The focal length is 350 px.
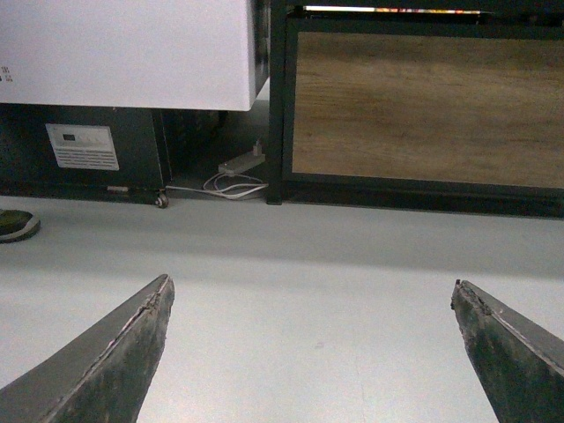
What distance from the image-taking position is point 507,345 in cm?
7.9

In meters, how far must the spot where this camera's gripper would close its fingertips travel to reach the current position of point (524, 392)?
0.054

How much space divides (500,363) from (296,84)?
38.93 inches

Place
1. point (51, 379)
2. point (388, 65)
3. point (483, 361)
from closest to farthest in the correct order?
1. point (51, 379)
2. point (483, 361)
3. point (388, 65)

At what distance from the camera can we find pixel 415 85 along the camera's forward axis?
96.3cm

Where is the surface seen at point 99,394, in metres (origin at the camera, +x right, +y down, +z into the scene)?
(-0.035, 0.035, 0.067)

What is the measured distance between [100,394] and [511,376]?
0.088 m

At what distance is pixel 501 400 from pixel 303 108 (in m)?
1.000

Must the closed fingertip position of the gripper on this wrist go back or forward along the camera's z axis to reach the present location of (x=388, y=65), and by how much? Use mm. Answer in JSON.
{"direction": "forward", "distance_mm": 841}

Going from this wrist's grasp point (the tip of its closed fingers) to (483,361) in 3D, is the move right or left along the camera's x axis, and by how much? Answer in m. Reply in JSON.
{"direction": "right", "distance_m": 0.041}

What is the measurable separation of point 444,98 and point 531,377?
3.447ft

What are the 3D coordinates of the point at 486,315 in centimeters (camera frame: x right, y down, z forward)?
(5.0, 2.5, 8.5)

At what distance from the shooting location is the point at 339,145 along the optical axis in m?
1.068

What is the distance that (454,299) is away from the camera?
0.101 m

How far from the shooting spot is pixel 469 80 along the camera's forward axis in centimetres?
94.5

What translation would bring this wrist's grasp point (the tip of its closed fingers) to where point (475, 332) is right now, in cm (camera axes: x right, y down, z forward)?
(4.1, 0.9, -1.2)

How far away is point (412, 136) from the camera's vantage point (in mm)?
1036

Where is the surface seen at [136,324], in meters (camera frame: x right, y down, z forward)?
(-0.033, 0.025, 0.079)

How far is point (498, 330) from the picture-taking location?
0.266 feet

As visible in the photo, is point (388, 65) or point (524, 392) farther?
point (388, 65)

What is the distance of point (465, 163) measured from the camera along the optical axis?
1067 mm

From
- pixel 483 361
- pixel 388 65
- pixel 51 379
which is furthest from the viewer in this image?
pixel 388 65

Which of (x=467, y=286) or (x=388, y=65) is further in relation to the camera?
(x=388, y=65)

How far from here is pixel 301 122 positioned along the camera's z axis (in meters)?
1.038

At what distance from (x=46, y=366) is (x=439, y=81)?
108.0 centimetres
